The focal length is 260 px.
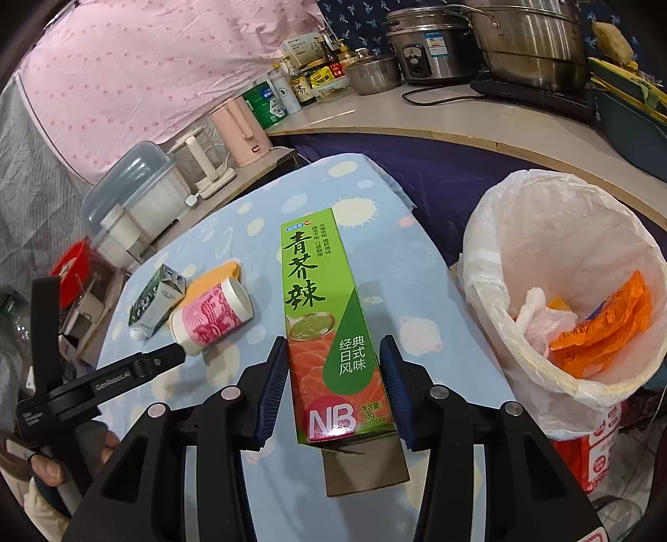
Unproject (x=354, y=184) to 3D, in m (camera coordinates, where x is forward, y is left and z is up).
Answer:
(0.378, -0.029, 0.147)

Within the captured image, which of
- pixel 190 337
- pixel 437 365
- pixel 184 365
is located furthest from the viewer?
pixel 184 365

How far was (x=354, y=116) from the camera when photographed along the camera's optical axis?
0.533m

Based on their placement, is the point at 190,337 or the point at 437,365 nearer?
the point at 437,365

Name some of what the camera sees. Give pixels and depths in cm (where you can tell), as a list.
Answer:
- clear-lidded container (134,196)
- blue spotted tablecloth (425,267): 24.4 cm
- long green box (323,317): 12.1 cm
- white bag (555,234): 24.5 cm
- rice cooker (425,54)
- pink kettle (242,129): 69.8 cm

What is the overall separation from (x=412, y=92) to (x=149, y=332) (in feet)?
2.593

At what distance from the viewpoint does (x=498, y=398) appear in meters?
0.147

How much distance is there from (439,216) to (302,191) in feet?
1.193

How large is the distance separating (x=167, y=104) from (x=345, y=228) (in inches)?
36.58

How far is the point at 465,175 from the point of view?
17.45 inches

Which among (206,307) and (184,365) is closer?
(206,307)

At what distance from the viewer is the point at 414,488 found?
128 mm

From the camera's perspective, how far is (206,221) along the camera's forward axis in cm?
51.0

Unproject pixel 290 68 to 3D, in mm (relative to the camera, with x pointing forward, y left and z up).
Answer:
(789, 186, 878)

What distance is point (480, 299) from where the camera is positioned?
0.160 meters

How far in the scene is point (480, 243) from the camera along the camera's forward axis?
0.177m

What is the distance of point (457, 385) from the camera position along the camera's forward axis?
16.6 centimetres

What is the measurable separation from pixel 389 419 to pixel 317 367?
3.7cm
